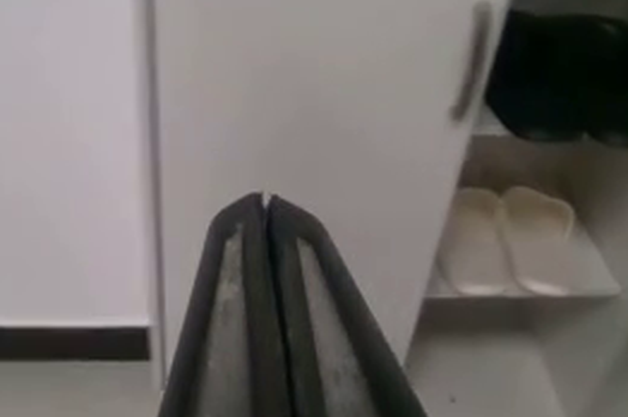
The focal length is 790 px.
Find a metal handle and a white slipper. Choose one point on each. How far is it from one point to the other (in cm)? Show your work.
Metal handle: pixel (482, 8), depth ~ 59.1 cm
White slipper: pixel (535, 214), depth ~ 98.6 cm
Gap across the image ~ 24.8 cm
Depth gap = 98.6 - 59.1 = 39.5 cm
Straight-line distance = sqrt(gap across the image**2 + depth gap**2) = sqrt(24.8**2 + 39.5**2) = 46.6 cm
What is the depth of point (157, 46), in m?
0.589
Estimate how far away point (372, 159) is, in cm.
68.6
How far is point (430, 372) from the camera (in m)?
1.117
